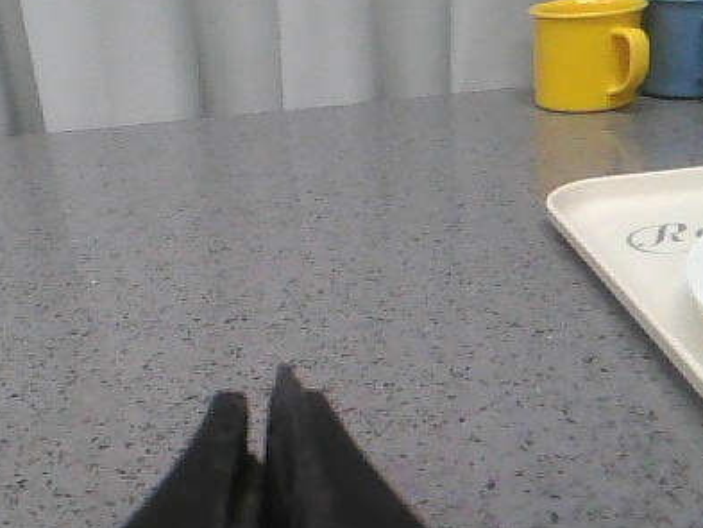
what is distance of the spot at [691, 330] to the camera
A. 73 millimetres B. 323 millimetres C. 120 millimetres D. 197 millimetres
-> B
What distance separates the spot at [152, 518] from the camera?
A. 166 millimetres B. 658 millimetres C. 331 millimetres D. 84 millimetres
-> D
How far is the spot at [11, 401] from where the picture was taken?
A. 84 millimetres B. 314 millimetres C. 202 millimetres D. 130 millimetres
-> B
Tell me the distance from the viewpoint to the spot at [678, 389].
A. 295 millimetres B. 645 millimetres C. 61 millimetres D. 135 millimetres
-> A
I want to know how far the spot at [678, 389] is from the spot at [440, 43].
A. 913 millimetres B. 472 millimetres
-> B
